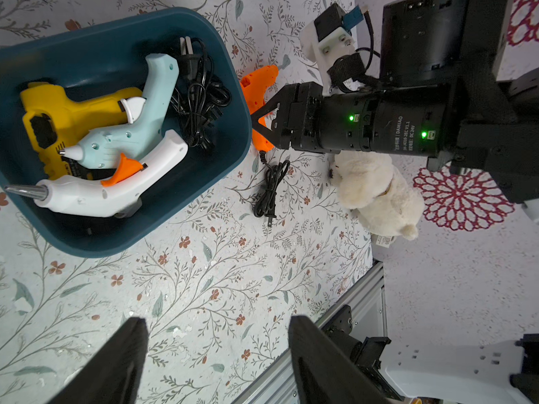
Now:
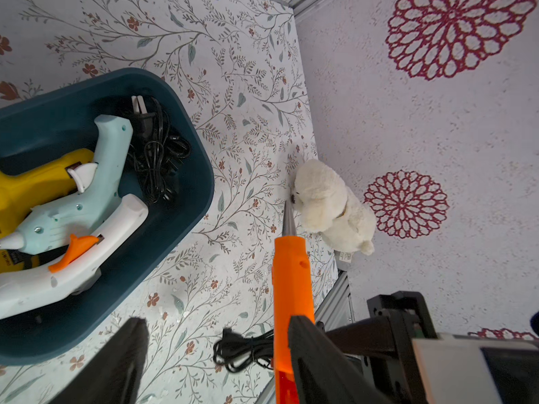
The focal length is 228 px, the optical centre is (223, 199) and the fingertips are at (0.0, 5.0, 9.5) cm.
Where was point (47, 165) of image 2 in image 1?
[102, 97]
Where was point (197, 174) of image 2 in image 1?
[235, 126]
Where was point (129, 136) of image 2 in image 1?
[175, 77]
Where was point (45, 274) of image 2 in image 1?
[98, 186]
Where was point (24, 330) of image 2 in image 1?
[77, 237]
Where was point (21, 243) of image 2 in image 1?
[80, 155]
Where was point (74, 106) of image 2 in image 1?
[127, 44]
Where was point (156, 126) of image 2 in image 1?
[200, 70]
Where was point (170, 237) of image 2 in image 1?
[205, 183]
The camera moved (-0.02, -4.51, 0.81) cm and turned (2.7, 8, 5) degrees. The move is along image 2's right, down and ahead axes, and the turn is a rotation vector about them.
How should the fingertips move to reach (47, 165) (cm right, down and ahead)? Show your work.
Same point in image 1: (102, 97)
Lens distortion: small, but non-square pixels can throw off triangulation
Depth: about 20.6 cm
Right of the camera = (x - centre x) * depth / focal length = (47 - 223) * 20.6 / 228 = -15.9 cm
Down from the camera = (y - centre y) * depth / focal length = (165 - 199) * 20.6 / 228 = -3.1 cm
Offset = (right, down, depth) - fingertips = (-15.9, -3.1, 20.6) - (0.0, 5.0, 9.5) = (-15.9, -8.1, 11.1) cm
If I closed now, would that point be between the fingertips? no
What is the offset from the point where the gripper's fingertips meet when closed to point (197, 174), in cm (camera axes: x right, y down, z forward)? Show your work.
Same point in image 1: (235, 126)
Lens distortion: small, but non-square pixels can throw off triangulation
Depth: about 29.1 cm
Right of the camera = (x - centre x) * depth / focal length = (197 - 223) * 29.1 / 228 = -3.3 cm
Down from the camera = (y - centre y) * depth / focal length = (174 - 199) * 29.1 / 228 = -3.2 cm
Offset = (right, down, depth) - fingertips = (-3.3, -3.2, 29.1) - (0.0, 5.0, 9.5) = (-3.3, -8.2, 19.6) cm
If I closed now, would that point be between the fingertips? no
